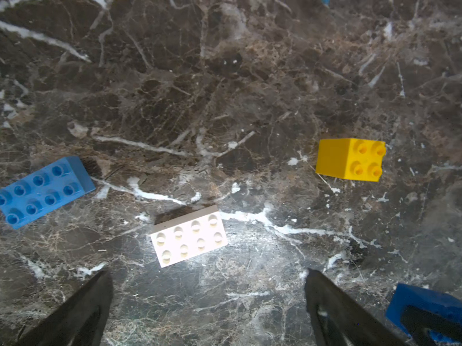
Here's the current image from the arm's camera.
The arm must reach the white brick at pixel <188, 234>, starting from the light blue brick at pixel <42, 191>; which direction across the image is that, left or right? Answer: right
Which way, right or left, should the view swing so the shot moves off the white brick at pixel <188, 234> and onto the yellow brick at pixel <351, 159>? Answer: right
Sliding the yellow brick at pixel <351, 159> straight sideways in the image until it meets the light blue brick at pixel <42, 191>, which direction would it travel: left or right? Answer: left
